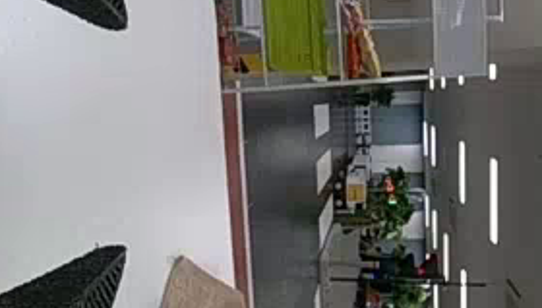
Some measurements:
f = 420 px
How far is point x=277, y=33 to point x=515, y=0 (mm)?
Roughly 1199 mm in a straight line.
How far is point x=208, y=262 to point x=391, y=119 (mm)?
Roughly 7676 mm in a straight line.
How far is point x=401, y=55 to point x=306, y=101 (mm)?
Roughly 4084 mm in a straight line.
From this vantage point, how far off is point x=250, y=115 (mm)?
Looks like 3501 mm.
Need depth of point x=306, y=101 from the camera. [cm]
Roughly 610.1 cm from the viewpoint.
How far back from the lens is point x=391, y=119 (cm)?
I'd say 784.4 cm.
